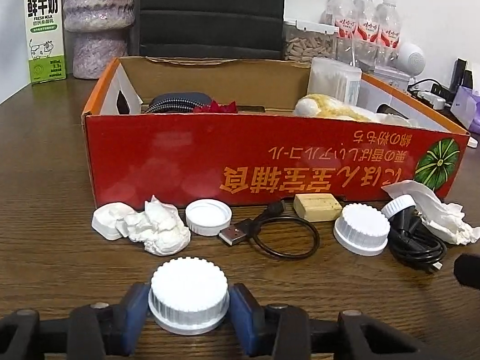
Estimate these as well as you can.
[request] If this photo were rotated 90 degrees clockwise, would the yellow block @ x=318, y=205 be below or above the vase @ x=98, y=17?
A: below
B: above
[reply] A
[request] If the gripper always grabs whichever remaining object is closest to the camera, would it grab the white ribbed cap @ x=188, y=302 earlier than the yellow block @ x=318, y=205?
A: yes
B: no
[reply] A
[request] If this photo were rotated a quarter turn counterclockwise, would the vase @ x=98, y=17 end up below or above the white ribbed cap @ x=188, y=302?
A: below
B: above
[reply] A
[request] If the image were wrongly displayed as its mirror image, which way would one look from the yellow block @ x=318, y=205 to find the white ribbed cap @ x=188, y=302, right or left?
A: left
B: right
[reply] B
